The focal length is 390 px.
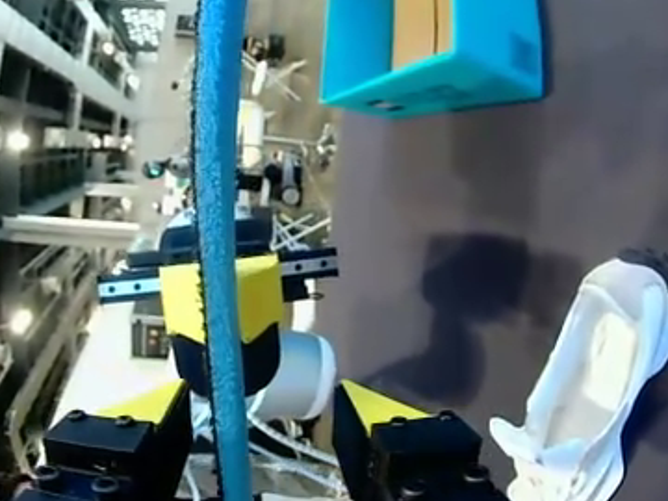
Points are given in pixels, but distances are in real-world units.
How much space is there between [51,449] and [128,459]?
0.019 m

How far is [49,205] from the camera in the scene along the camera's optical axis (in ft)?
18.914

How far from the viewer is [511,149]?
435 millimetres

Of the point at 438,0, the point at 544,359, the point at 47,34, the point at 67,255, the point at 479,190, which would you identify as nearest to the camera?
the point at 544,359

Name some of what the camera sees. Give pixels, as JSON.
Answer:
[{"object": "insole", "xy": [223, 156]}]

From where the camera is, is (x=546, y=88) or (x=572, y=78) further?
(x=546, y=88)

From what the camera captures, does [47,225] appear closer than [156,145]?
Yes

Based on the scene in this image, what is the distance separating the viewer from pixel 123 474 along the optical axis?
0.063 m

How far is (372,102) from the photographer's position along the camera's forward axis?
22.67 inches

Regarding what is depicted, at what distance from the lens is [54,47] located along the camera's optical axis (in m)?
4.912

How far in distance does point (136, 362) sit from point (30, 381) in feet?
9.157

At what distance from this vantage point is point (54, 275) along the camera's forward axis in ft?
19.531

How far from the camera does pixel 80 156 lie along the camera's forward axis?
19.934 feet

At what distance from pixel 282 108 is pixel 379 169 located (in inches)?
150.51

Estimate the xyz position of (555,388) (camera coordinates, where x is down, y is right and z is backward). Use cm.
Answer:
(11.1, 18.7, -27.0)

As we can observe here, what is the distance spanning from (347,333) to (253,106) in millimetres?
2377

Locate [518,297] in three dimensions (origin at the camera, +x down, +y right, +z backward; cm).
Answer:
(5.5, 21.7, -41.8)

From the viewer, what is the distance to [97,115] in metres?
6.034
